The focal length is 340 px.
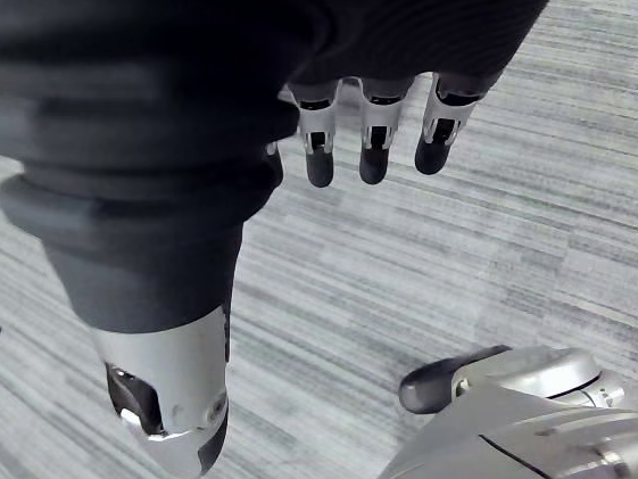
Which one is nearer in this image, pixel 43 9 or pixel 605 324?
pixel 43 9

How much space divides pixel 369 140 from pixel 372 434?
1.660 feet

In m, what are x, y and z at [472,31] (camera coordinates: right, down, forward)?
(0.031, -0.041, 0.070)

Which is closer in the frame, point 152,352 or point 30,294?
point 152,352

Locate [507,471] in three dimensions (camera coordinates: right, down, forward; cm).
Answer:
(7.5, 9.2, 13.0)

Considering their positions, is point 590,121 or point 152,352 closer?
point 152,352

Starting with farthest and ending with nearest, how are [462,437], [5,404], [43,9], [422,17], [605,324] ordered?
1. [5,404]
2. [605,324]
3. [462,437]
4. [422,17]
5. [43,9]

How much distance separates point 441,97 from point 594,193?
1.928ft

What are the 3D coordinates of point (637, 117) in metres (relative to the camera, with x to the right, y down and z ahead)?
(0.534, -0.204, 0.573)

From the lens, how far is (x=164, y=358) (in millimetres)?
64

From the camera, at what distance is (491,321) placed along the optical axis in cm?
53.1

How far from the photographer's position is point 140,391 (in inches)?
2.52

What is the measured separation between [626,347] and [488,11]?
622mm

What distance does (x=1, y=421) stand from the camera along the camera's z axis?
2.334 ft

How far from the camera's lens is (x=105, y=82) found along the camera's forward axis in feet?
0.13

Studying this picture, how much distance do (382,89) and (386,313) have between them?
19.19 inches

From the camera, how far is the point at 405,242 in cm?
59.9

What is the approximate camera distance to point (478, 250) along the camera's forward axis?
566mm

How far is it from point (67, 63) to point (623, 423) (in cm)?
22.4

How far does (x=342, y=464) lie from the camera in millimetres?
525

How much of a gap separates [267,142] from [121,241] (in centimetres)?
2.7

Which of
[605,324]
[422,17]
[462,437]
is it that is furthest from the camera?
[605,324]

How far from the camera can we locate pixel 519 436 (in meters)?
0.15
